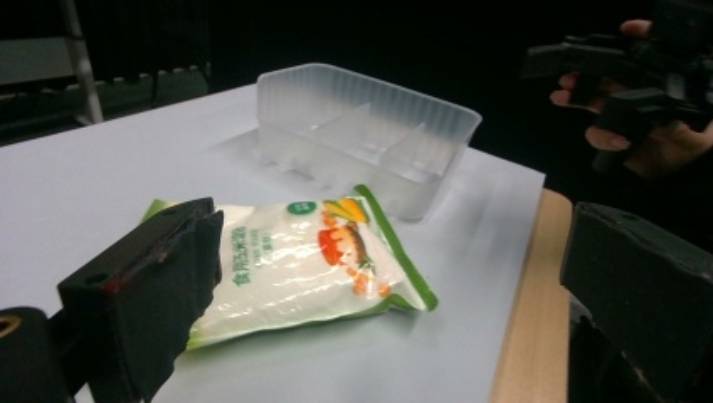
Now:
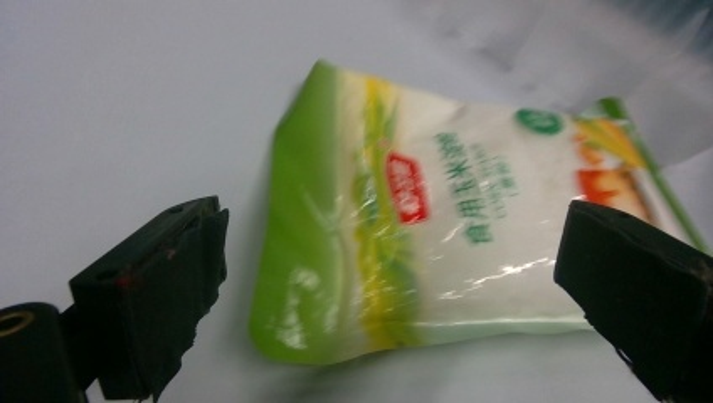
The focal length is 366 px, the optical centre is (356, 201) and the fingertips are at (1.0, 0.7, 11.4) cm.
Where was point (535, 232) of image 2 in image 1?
[281, 272]
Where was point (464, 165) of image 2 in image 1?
[242, 243]
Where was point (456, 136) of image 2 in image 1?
[243, 228]
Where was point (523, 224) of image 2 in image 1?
[273, 269]
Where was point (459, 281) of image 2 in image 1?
[226, 307]
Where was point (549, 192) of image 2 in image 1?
[295, 247]
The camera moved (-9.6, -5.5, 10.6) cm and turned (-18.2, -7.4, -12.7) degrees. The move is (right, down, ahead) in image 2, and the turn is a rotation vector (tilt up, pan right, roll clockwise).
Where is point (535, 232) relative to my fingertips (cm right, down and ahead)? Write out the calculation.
Match in image 1: (281, 272)
Lens distortion: small
With the camera's turn undone = (281, 272) rotated by (18.2, 7.4, 12.7) degrees = (329, 143)
Parallax in x = 329 - 535 = -206 px
Pixels from centre = 329 - 356 = -27 px
Depth = (focal length * move right - pixels from centre * move ahead) / parallax = (366 * (-9.6) - (-27) * 10.6) / (-206) = (-3513.6 - (-286.2)) / (-206) = -3227.4 / (-206) = 15.7 cm
Right of the camera = (x - centre x) * depth / focal length = (535 - 356) * 15.7 / 366 = 7.7 cm
Down from the camera = (y - centre y) * depth / focal length = (232 - 201) * 15.7 / 366 = 1.3 cm
Offset = (right, down, depth) - fingertips = (7.7, 1.3, 15.7) - (1.0, 0.7, 11.4) = (6.7, 0.6, 4.3) cm
Between the fingers? no
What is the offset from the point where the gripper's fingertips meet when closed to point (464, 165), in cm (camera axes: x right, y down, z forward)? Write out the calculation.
Match in image 1: (242, 243)
Lens distortion: small
With the camera's turn undone = (242, 243) rotated by (18.2, 7.4, 12.7) degrees = (297, 106)
Parallax in x = 297 - 464 = -167 px
Pixels from centre = 297 - 356 = -59 px
Depth = (focal length * move right - pixels from centre * move ahead) / parallax = (366 * (-9.6) - (-59) * 10.6) / (-167) = (-3513.6 - (-625.4)) / (-167) = -2888.2 / (-167) = 17.3 cm
Right of the camera = (x - centre x) * depth / focal length = (464 - 356) * 17.3 / 366 = 5.1 cm
Down from the camera = (y - centre y) * depth / focal length = (165 - 201) * 17.3 / 366 = -1.7 cm
Offset = (right, down, depth) - fingertips = (5.1, -1.7, 17.3) - (1.0, 0.7, 11.4) = (4.1, -2.4, 5.9) cm
Between the fingers? no
